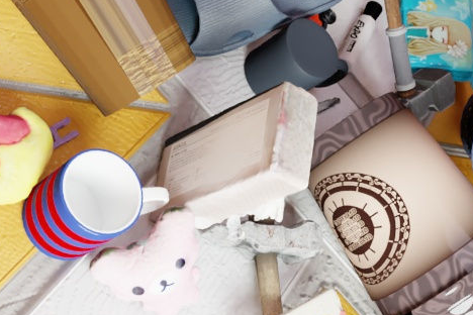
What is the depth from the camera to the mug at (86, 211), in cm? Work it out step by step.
Edges: (30, 241), (133, 169)
Actual size across the line of sight ≈ 10.8 cm
Size in the image = √((133 − 30)² + (241 − 169)²) = 126 px
Focal length ≈ 930 px
Distance from the camera = focal length × actual size ÷ size in the image = 930 × 10.8 ÷ 126 = 79.7 cm
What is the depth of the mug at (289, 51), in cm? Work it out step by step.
Edges: (250, 88), (333, 39)
Actual size across the line of sight ≈ 10.5 cm
Size in the image = √((333 − 250)² + (88 − 39)²) = 96 px
Distance from the camera = focal length × actual size ÷ size in the image = 930 × 10.5 ÷ 96 = 101.7 cm
